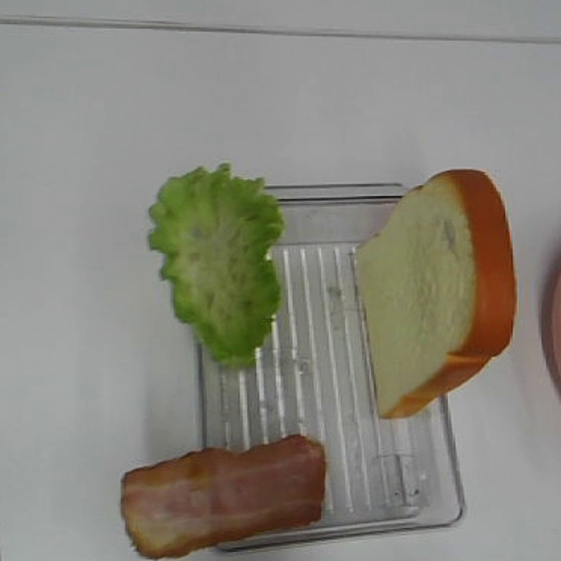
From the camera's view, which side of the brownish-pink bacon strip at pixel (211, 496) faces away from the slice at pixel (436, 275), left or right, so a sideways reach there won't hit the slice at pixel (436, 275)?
Left
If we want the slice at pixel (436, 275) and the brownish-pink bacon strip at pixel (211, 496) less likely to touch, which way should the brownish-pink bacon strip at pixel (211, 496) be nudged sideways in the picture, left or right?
Left
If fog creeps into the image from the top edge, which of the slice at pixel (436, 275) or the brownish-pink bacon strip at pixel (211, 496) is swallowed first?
The slice
